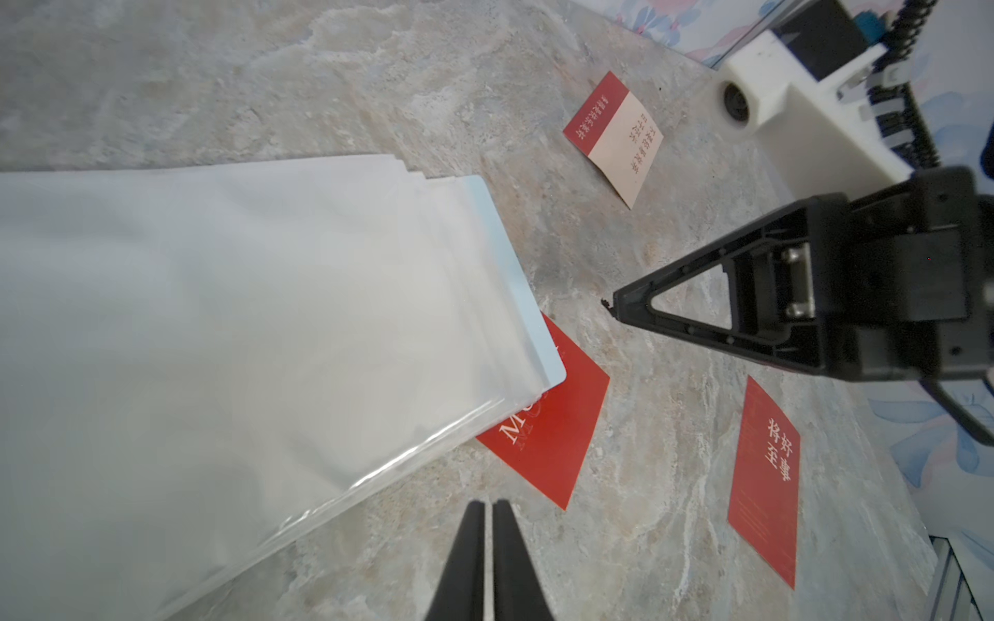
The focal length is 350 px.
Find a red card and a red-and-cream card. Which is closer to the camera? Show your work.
Red card: pixel (540, 441), depth ≈ 20.9 cm
Red-and-cream card: pixel (612, 130), depth ≈ 34.7 cm
Compare the depths: 20.9 < 34.7
Closer to the camera: red card
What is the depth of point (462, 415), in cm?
18.9
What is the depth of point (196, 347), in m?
0.14
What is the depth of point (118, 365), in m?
0.12
